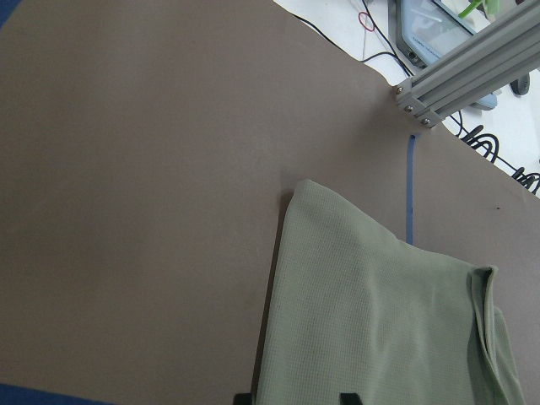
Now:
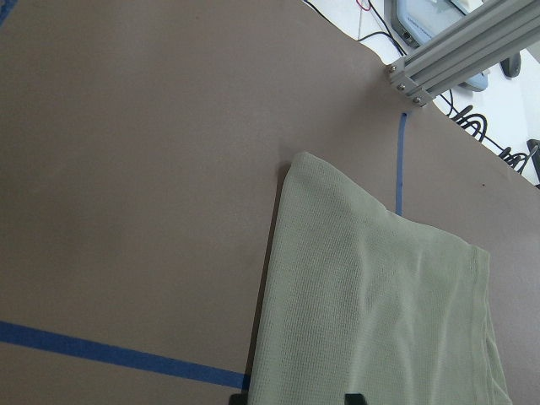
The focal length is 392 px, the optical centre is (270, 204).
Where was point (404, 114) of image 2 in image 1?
[412, 136]
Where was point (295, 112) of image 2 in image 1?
[298, 137]
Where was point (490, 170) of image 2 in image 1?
[504, 192]
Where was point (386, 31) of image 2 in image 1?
[391, 51]
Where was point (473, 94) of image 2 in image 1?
[483, 113]
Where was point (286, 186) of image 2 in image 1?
[288, 216]
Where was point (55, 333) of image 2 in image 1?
[29, 391]
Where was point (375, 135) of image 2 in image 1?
[383, 159]
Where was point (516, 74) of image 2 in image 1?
[525, 92]
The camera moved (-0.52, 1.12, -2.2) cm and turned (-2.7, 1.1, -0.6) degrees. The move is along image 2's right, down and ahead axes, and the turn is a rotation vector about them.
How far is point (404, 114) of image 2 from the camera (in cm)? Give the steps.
In image 1: (412, 136)
Lens distortion: small
Corrected for the turn = (412, 136) rotated by (2.7, -1.1, 0.6) degrees = (406, 119)
Disparity in y = 119 - 114 = 5 px, too small to triangulate
Depth by eye ~ 50.7 cm
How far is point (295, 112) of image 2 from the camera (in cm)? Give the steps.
In image 1: (298, 137)
Lens distortion: small
Corrected for the turn = (298, 137) rotated by (2.7, -1.1, 0.6) degrees = (291, 118)
Disparity in y = 118 - 112 = 6 px, too small to triangulate
Depth by eye ~ 39.2 cm
